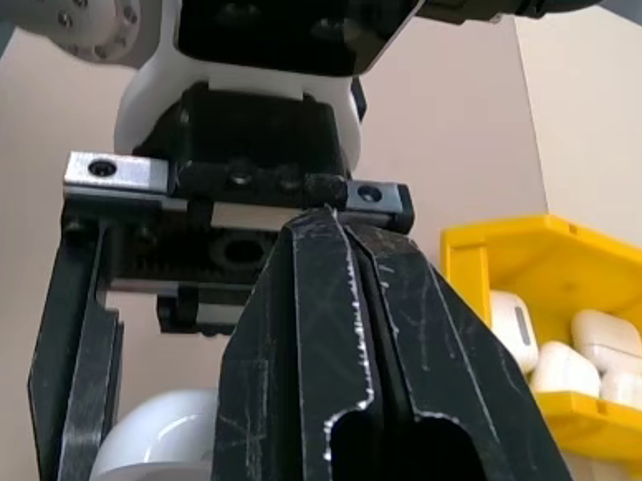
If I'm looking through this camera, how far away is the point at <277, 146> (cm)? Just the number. 13.4
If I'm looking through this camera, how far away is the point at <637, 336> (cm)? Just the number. 42.7
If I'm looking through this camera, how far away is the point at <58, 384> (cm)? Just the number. 11.4
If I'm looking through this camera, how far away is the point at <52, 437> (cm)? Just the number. 10.8
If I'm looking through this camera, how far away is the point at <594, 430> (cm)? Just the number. 35.5
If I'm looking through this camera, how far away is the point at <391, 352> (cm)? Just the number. 6.6
